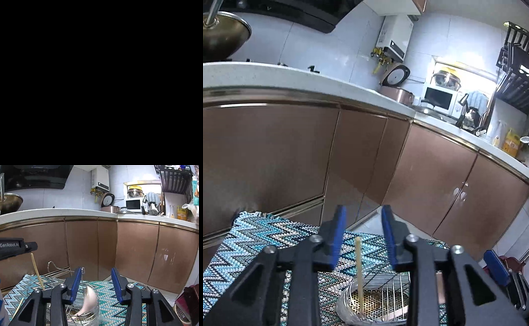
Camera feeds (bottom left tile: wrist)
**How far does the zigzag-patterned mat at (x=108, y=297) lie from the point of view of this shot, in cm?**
Somewhere near 26.3 cm.

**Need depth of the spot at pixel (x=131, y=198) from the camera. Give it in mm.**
About 1210 mm from the camera.

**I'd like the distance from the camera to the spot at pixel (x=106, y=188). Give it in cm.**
About 127.3 cm from the camera.

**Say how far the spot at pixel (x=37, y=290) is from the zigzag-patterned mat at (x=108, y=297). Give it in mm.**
My estimate is 261 mm.

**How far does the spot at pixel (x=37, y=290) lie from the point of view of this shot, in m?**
Approximately 0.061 m.

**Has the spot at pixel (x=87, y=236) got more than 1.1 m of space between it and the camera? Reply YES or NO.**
NO

